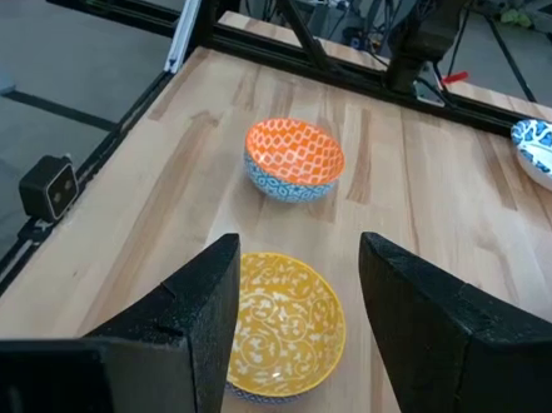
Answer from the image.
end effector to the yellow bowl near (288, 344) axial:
18.9 centimetres.
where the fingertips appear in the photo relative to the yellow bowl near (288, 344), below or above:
Above.
